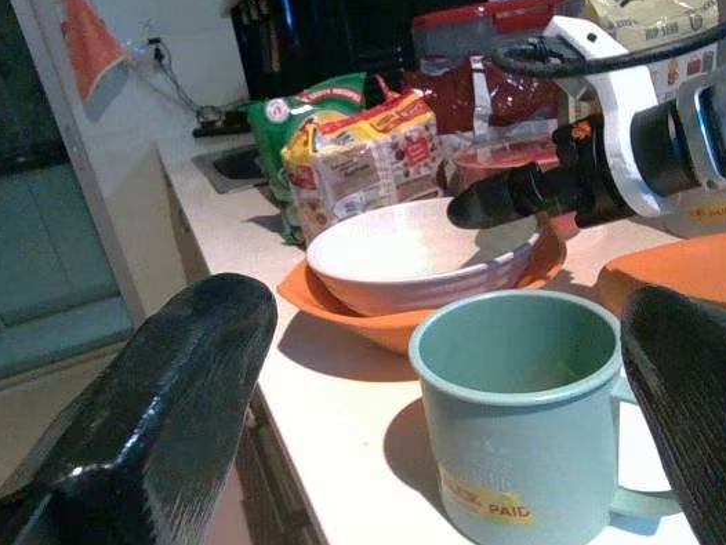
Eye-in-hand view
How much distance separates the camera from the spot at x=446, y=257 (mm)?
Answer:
roughly 439mm
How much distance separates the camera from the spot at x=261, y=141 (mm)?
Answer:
roughly 604mm
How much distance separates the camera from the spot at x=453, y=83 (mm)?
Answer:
roughly 570mm
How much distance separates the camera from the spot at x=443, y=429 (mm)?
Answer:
roughly 223mm
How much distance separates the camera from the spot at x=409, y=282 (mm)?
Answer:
roughly 321mm
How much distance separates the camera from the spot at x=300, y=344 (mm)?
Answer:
roughly 428mm
